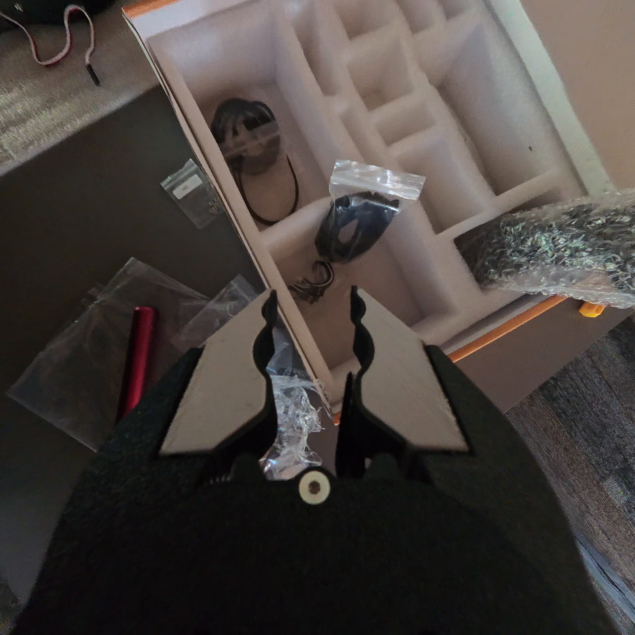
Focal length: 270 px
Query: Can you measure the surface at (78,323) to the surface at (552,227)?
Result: 40.0 cm
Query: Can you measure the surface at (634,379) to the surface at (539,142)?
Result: 142.8 cm
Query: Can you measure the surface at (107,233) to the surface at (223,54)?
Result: 19.1 cm
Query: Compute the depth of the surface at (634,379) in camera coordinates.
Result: 107.4 cm
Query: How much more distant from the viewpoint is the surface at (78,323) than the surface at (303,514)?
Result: 20.7 cm
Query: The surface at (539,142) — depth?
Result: 23.4 cm
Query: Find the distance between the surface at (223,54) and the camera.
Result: 22.1 cm
